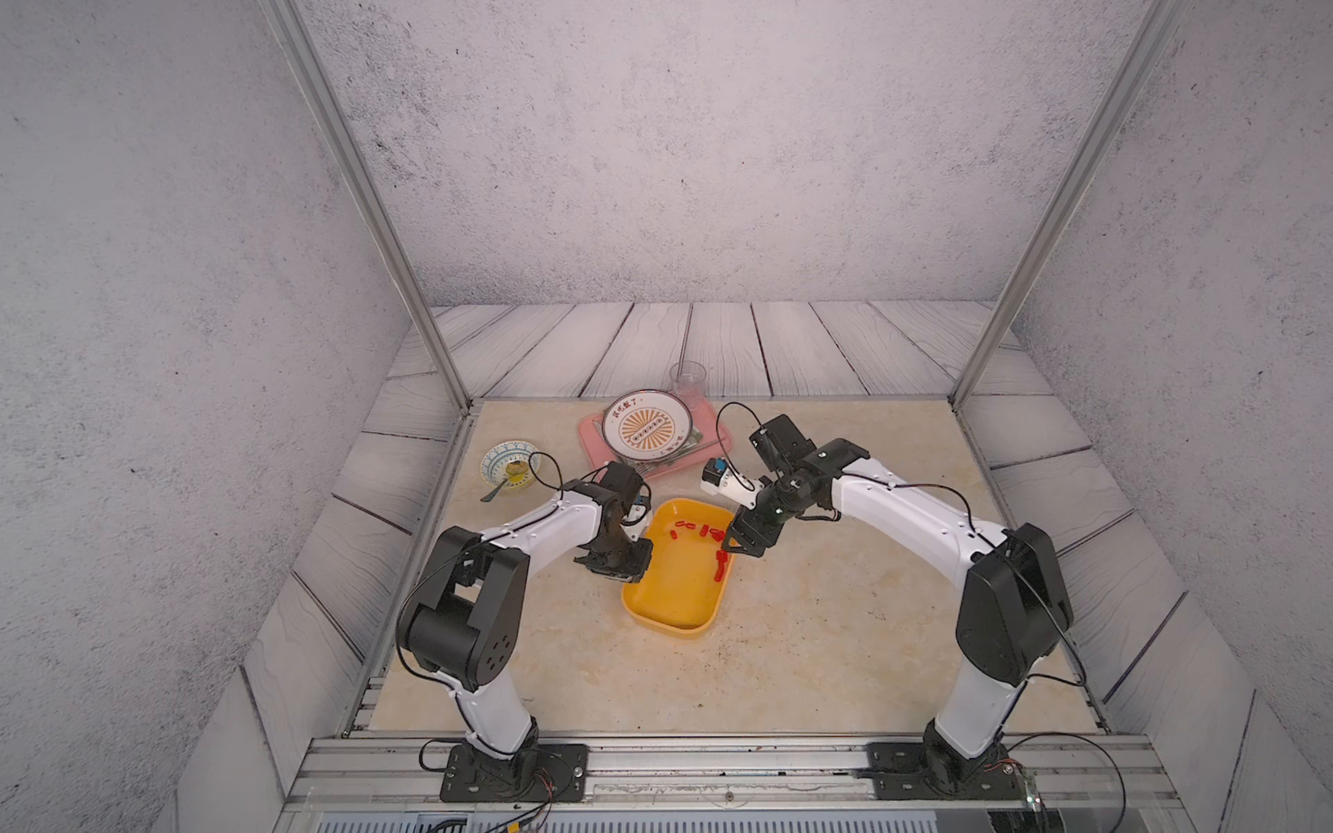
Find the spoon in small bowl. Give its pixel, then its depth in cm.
(484, 498), 97.0 cm
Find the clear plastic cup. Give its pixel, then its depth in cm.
(687, 377), 121.6 cm
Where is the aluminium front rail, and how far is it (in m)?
(806, 776), 0.757 m
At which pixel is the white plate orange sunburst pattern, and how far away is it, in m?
(651, 425), 1.162 m
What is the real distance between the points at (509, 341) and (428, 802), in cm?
83.6
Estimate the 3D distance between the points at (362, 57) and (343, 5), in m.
0.058
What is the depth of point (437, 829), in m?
0.725
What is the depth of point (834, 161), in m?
0.877
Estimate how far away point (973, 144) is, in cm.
85.3
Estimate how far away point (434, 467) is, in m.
1.168
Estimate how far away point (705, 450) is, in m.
1.136
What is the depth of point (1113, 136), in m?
0.814
